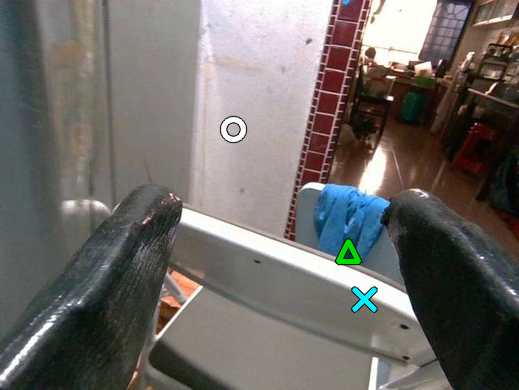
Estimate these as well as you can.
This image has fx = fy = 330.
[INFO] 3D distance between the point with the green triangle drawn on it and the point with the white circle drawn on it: 44.4 centimeters
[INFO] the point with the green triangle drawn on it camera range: 65.6 centimeters
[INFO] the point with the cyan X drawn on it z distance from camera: 29.6 centimeters
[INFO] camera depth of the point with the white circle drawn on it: 88.5 centimeters
